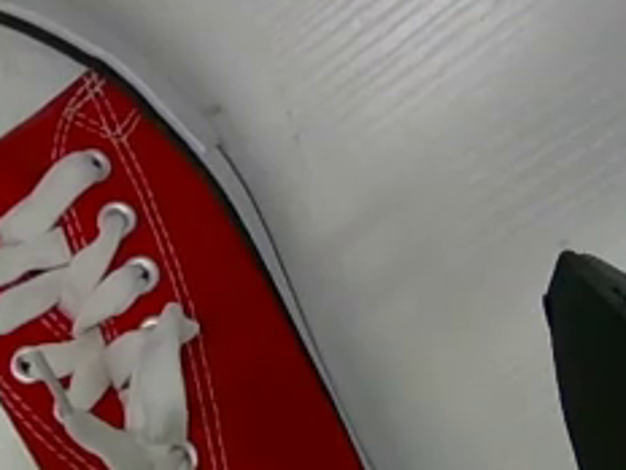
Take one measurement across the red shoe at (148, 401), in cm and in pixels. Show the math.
True size ≈ 7.7 cm
Edge pixels: (35, 455), (303, 328)
Size in the image = √((303 - 35)² + (455 - 328)²) = 297 px
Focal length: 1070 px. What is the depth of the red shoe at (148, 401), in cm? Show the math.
Depth = focal length × true size / size in the image = 1070 × 7.7 / 297 = 27.7 cm
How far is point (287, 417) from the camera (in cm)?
27.2
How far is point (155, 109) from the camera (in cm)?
29.0
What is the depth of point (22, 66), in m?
0.286
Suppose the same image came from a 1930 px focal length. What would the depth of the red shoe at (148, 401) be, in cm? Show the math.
Depth = focal length × true size / size in the image = 1930 × 7.7 / 297 = 50.0 cm
